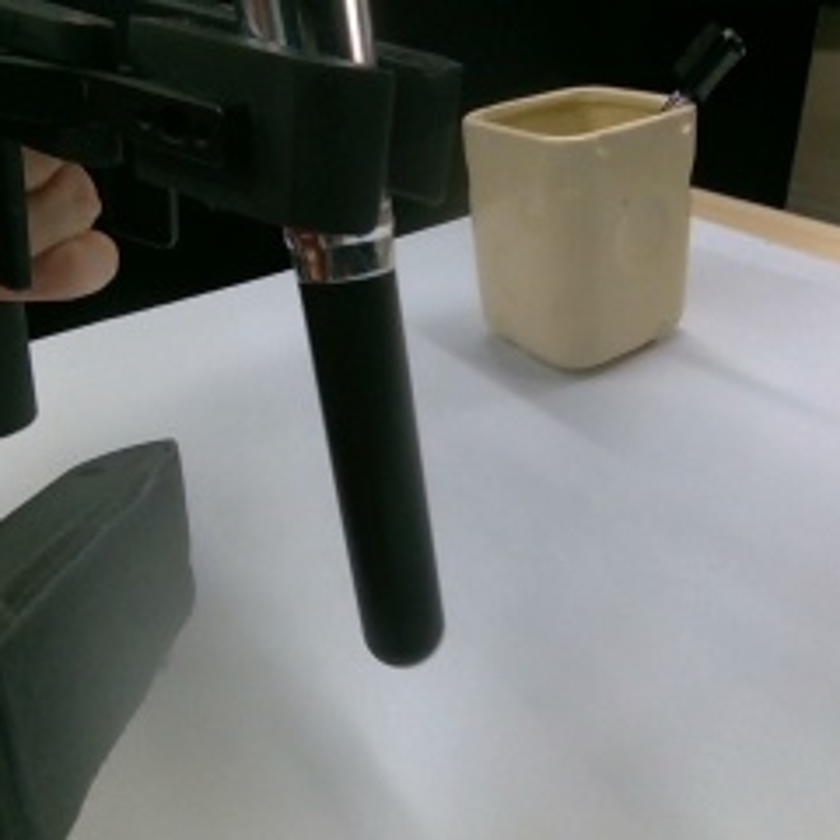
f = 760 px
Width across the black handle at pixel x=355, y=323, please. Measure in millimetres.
14 millimetres
